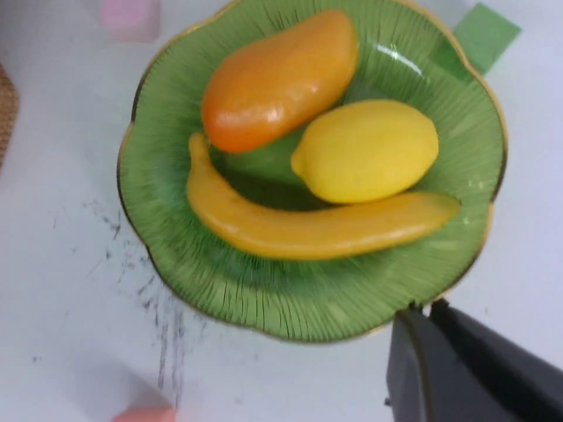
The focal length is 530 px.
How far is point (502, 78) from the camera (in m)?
0.370
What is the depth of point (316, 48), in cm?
31.4
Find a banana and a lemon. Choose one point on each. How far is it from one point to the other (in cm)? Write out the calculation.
Banana: pixel (356, 229), depth: about 32.4 cm
Lemon: pixel (366, 153), depth: about 30.7 cm
Offset in the image plane: about 4.4 cm
Depth offset = 32.4 - 30.7 = 1.7 cm
Total distance = sqrt(offset in the image plane^2 + depth offset^2) = sqrt(4.4^2 + 1.7^2) = 4.7 cm
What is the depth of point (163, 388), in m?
0.394
